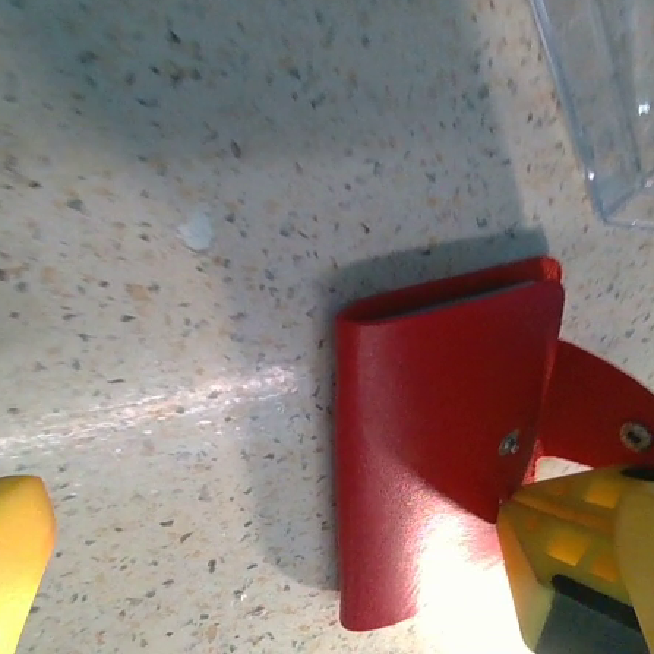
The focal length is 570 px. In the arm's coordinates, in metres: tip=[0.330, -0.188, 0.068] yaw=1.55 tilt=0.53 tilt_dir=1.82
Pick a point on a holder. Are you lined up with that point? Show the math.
Holder: at (441, 433)
Where the gripper would land: (220, 374)
Gap right in the picture ~ 0.059 m
Gap up in the picture ~ -0.026 m
Picture right, in the arm's axes = (cos(yaw), sin(yaw)) = (cos(1.55), sin(1.55)) = (0.021, 1.000)
Picture up, in the arm's axes = (-sin(yaw), cos(yaw)) = (-1.000, 0.021)
Move = gap right * picture right + gap up * picture up = 0.059 * (0.021, 1.000) + (-0.026) * (-1.000, 0.021) = (0.027, 0.058) m
Target = tip + move = (0.330, -0.188) + (0.027, 0.058) = (0.357, -0.130) m
Length of the move = sqrt(0.027**2 + 0.058**2) = 0.064 m
Lined up (within 0.02 m)? 0.064 >= 0.02, so no
